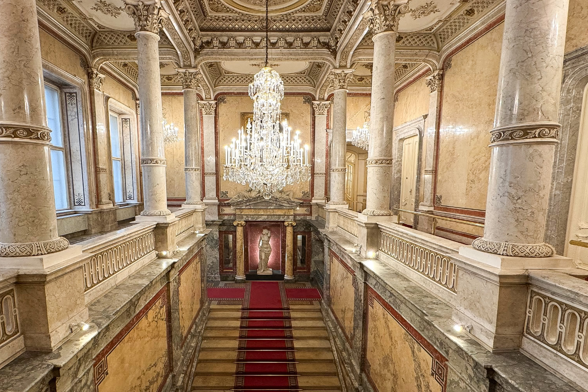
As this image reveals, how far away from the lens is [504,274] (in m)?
2.13

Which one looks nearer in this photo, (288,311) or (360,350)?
(360,350)

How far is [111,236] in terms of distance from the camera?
125 inches

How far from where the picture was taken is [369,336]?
449cm

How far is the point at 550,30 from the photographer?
2272mm

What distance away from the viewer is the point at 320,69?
991 cm

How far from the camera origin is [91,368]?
2.18 m

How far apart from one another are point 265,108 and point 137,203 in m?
6.65

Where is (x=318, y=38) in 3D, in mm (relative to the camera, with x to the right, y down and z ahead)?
(507, -3566, 7561)

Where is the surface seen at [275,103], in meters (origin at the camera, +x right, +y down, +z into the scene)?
(-0.38, -1.65, 5.81)

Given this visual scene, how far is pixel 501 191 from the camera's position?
2.34 m

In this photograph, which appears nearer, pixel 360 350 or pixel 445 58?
pixel 360 350

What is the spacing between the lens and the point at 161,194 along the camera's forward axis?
463 cm

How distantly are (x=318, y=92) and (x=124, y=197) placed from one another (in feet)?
23.8

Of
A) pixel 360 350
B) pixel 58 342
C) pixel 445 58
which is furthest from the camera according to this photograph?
pixel 445 58

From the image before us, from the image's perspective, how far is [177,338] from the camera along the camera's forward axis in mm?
4665

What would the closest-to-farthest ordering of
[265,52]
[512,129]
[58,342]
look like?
1. [58,342]
2. [512,129]
3. [265,52]

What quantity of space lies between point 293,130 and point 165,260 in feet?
26.2

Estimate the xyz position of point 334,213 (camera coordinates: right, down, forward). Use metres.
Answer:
(0.97, 0.48, 7.90)

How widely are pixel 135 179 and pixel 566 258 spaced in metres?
10.8

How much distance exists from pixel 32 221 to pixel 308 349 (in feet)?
19.0

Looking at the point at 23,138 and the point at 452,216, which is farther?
the point at 452,216

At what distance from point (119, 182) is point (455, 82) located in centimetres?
971
